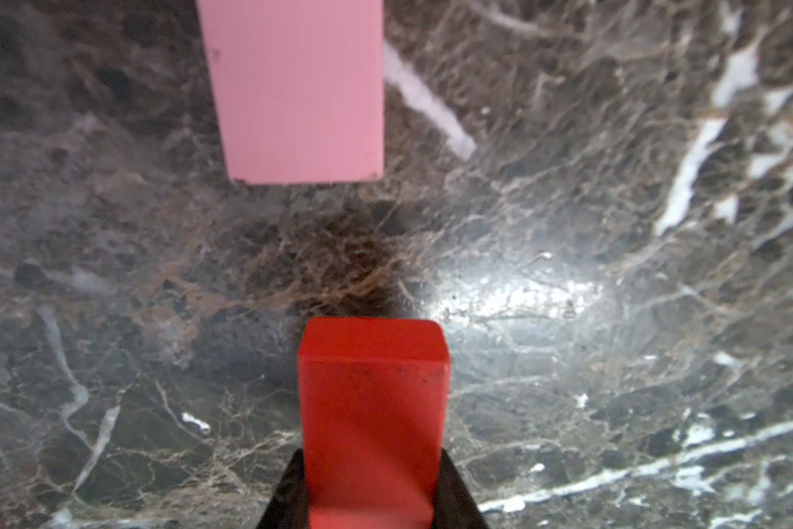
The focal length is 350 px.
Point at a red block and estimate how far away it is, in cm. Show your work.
Pixel: (371, 365)
Edge pixels: (304, 441), (441, 444)
Apparent size = √((441 − 304)² + (444 − 441)²) = 137 px
Actual size ≈ 2.8 cm
Distance from the camera = focal length × actual size ÷ apparent size = 350 × 2.8 ÷ 137 = 7.2 cm
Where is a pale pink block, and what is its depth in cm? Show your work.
Pixel: (292, 24)
Edge pixels: (210, 75), (381, 74)
Apparent size = √((381 − 210)² + (75 − 74)²) = 171 px
Actual size ≈ 2.9 cm
Distance from the camera = focal length × actual size ÷ apparent size = 350 × 2.9 ÷ 171 = 5.9 cm
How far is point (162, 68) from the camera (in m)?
0.070
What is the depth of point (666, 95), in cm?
7.5
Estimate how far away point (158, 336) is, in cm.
9.6
